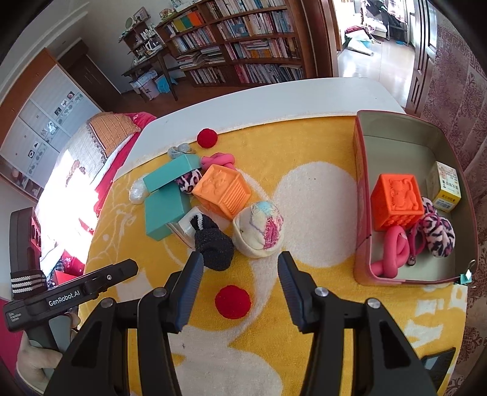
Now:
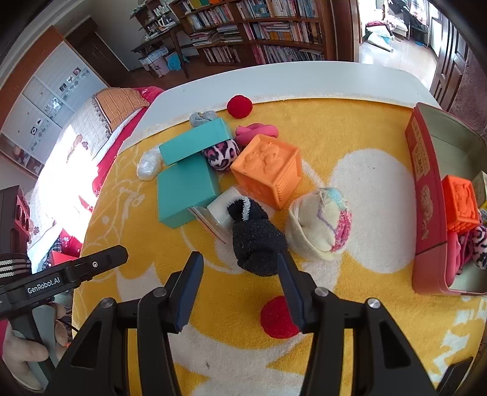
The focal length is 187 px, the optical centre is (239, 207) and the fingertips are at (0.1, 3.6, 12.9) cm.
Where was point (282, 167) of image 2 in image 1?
[226, 189]
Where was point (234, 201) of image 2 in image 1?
[193, 216]
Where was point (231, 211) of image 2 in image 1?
[193, 224]
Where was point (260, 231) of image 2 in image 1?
[209, 236]
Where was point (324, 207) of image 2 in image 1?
[253, 216]
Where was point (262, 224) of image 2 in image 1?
[212, 231]
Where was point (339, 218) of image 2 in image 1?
[266, 223]
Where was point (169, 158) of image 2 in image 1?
[151, 187]
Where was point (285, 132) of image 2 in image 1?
[242, 156]
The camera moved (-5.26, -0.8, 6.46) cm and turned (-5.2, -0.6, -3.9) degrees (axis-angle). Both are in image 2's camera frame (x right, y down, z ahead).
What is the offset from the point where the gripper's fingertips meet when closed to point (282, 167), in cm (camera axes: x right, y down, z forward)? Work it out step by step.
Match in image 1: (226, 189)
Lens distortion: small
With the camera's turn undone = (226, 189) rotated by (5.2, 0.6, 3.9) degrees = (230, 171)
Parallax in x = 230 - 282 = -52 px
Pixels from centre = 230 - 239 = -9 px
Depth = (focal length * move right - pixels from centre * move ahead) / parallax = (187 * (-5.26) - (-9) * 6.46) / (-52) = (-983.62 - (-58.14)) / (-52) = -925.48 / (-52) = 17.8 cm
Right of the camera = (x - centre x) * depth / focal length = (282 - 239) * 17.8 / 187 = 4.1 cm
Down from the camera = (y - centre y) * depth / focal length = (167 - 207) * 17.8 / 187 = -3.8 cm
From the fingertips = (right, down, depth) - fingertips = (4.1, -3.8, 17.8) - (0.1, 3.6, 12.9) = (4.0, -7.4, 4.9) cm
Between the fingers? no
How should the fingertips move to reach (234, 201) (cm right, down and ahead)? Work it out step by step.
Match in image 1: (193, 216)
Lens distortion: small
With the camera's turn undone = (193, 216) rotated by (5.2, 0.6, 3.9) degrees = (195, 196)
Parallax in x = 195 - 234 = -39 px
Pixels from centre = 195 - 239 = -44 px
Depth = (focal length * move right - pixels from centre * move ahead) / parallax = (187 * (-5.26) - (-44) * 6.46) / (-39) = (-983.62 - (-284.24)) / (-39) = -699.38 / (-39) = 17.9 cm
Right of the camera = (x - centre x) * depth / focal length = (234 - 239) * 17.9 / 187 = -0.5 cm
Down from the camera = (y - centre y) * depth / focal length = (201 - 207) * 17.9 / 187 = -0.6 cm
From the fingertips = (right, down, depth) - fingertips = (-0.5, -0.6, 17.9) - (0.1, 3.6, 12.9) = (-0.6, -4.2, 5.0) cm
Between the fingers? no
